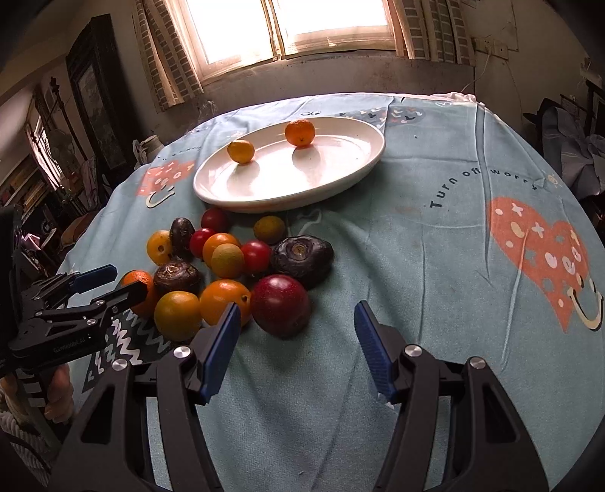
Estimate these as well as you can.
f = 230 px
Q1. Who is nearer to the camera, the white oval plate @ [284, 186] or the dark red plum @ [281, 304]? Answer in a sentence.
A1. In the comparison between the white oval plate @ [284, 186] and the dark red plum @ [281, 304], the closer to the camera is the dark red plum.

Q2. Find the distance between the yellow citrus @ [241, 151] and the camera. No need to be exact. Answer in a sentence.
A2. Looking through the camera, the yellow citrus @ [241, 151] is about 322 mm away.

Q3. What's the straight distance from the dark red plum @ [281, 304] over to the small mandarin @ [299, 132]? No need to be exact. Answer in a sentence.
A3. The segment joining the dark red plum @ [281, 304] and the small mandarin @ [299, 132] has a length of 270 mm.

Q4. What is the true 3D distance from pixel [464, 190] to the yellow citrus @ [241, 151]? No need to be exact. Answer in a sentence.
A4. distance from pixel [464, 190] to the yellow citrus @ [241, 151] is roughly 302 mm

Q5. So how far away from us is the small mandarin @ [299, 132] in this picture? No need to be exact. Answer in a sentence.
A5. The small mandarin @ [299, 132] is at a depth of 313 mm.

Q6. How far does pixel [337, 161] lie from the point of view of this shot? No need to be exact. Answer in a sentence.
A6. The depth of pixel [337, 161] is 281 mm.

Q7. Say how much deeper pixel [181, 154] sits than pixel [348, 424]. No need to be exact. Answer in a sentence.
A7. The additional distance from the camera to pixel [181, 154], beyond pixel [348, 424], is 354 mm.

